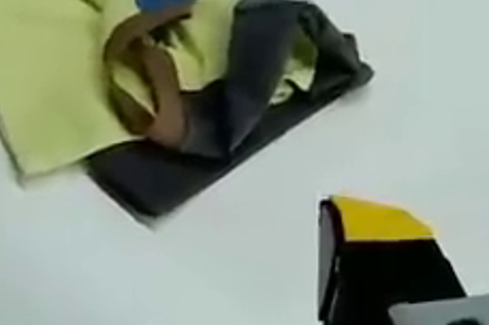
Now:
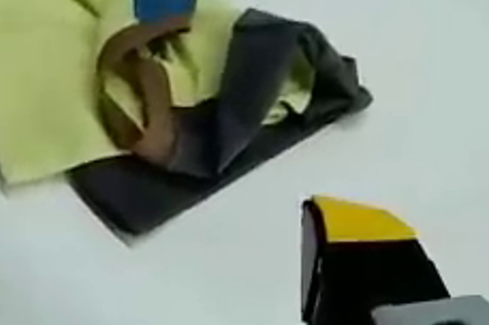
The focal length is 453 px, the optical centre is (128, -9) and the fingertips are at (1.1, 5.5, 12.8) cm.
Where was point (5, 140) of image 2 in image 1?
[18, 133]
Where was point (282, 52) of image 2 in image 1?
[284, 31]
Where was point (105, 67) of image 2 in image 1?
[111, 57]
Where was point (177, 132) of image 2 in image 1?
[187, 115]
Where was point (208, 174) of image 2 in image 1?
[220, 154]
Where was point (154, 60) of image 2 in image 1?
[159, 48]
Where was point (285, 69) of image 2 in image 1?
[287, 48]
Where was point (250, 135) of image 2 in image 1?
[259, 114]
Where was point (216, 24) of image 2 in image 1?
[217, 9]
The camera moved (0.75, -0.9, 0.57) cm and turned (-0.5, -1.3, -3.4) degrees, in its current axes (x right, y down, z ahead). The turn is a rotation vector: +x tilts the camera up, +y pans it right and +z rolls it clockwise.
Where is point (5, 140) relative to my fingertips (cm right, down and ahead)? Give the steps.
Same point in image 1: (18, 133)
Lens distortion: too large to triangulate
Depth by eye ≈ 22.8 cm
Right of the camera ≈ -6.6 cm
Down from the camera ≈ 8.0 cm
Offset = (right, down, depth) − fingertips = (-6.6, 8.0, 22.8) − (1.1, 5.5, 12.8) = (-7.7, 2.5, 10.0) cm
If I closed now, would that point be between the fingertips? no
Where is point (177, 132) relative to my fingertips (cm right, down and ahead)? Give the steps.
Same point in image 1: (187, 115)
Lens distortion: too large to triangulate
Depth by eye ≈ 24.9 cm
Right of the camera ≈ 2.8 cm
Down from the camera ≈ 8.1 cm
Offset = (right, down, depth) − fingertips = (2.8, 8.1, 24.9) − (1.1, 5.5, 12.8) = (1.7, 2.6, 12.1) cm
If I closed now, would that point be between the fingertips? no
